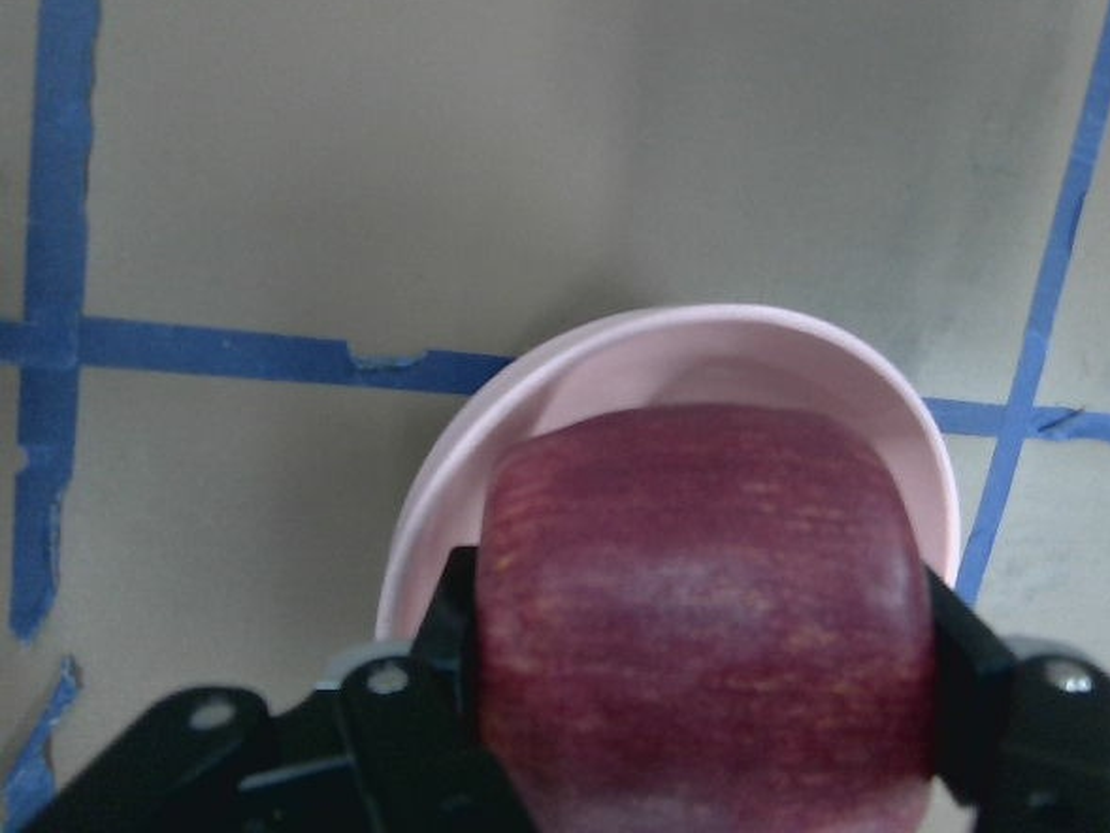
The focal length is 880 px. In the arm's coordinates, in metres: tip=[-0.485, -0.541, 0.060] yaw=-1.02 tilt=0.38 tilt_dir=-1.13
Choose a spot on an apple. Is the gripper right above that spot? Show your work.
Apple: at (705, 630)
Spot straight below the gripper: (681, 591)
Gap right in the picture ~ -0.011 m (measured in the arm's xy plane; from this camera angle, the point appears right of the landing spot)
Gap up in the picture ~ 0.013 m (measured in the arm's xy plane; from this camera angle, the point appears below the landing spot)
Picture right, in the arm's axes = (cos(yaw), sin(yaw)) = (cos(-1.02), sin(-1.02)) = (0.523, -0.852)
Picture up, in the arm's axes = (-sin(yaw), cos(yaw)) = (0.852, 0.523)
Move = gap right * picture right + gap up * picture up = -0.011 * (0.523, -0.852) + 0.013 * (0.852, 0.523) = (0.005, 0.016) m
New position = tip + move = (-0.485, -0.541) + (0.005, 0.016) = (-0.480, -0.525) m
Distance to move = sqrt(0.005**2 + 0.016**2) = 0.017 m
Lined up (within 0.02 m)? 0.017 < 0.02, so yes
